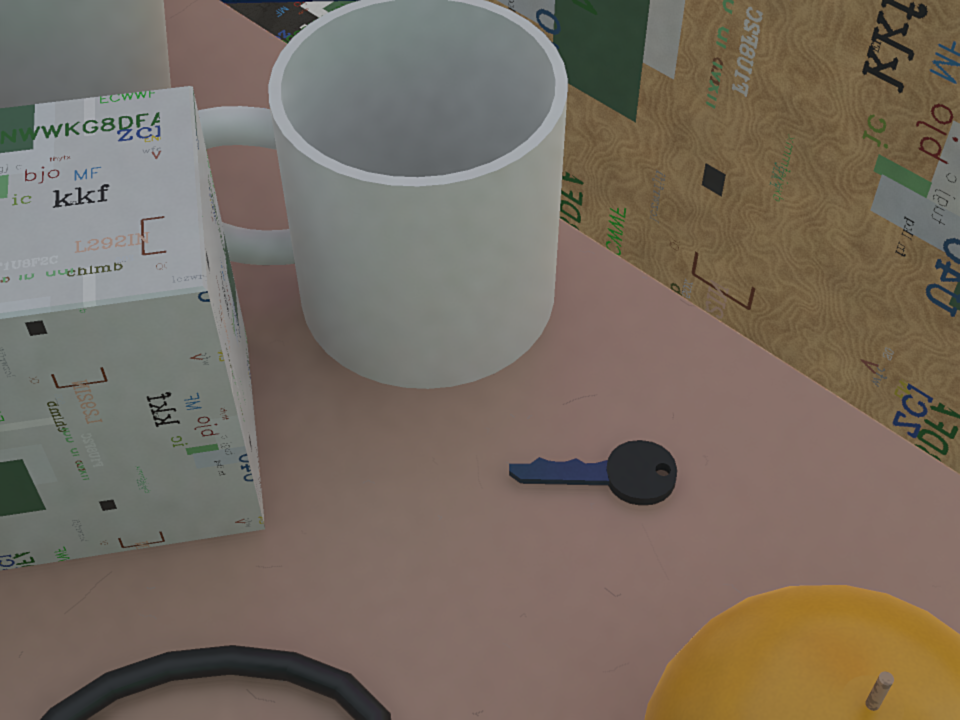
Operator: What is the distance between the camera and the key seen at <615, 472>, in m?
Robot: Around 0.343 m.
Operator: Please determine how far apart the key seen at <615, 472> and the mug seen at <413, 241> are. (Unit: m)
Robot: Around 0.080 m.
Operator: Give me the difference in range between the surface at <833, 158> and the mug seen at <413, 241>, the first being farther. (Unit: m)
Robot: Around 0.444 m.
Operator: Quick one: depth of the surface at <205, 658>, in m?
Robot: Around 0.306 m.
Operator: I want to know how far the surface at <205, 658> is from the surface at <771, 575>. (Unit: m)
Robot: Around 0.138 m.
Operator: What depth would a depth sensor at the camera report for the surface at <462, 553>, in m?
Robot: Around 0.332 m.
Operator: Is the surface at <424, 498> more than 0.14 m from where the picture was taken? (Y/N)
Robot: Y.
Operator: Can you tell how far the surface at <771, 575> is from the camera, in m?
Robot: Around 0.328 m.
